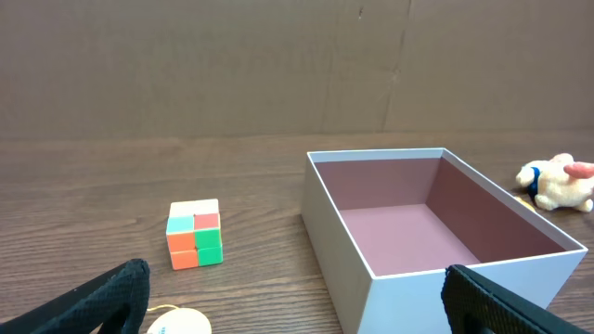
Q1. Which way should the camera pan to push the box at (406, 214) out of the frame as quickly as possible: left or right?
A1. left

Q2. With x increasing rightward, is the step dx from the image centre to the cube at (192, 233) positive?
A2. no

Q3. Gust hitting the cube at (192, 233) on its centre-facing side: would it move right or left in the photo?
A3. left

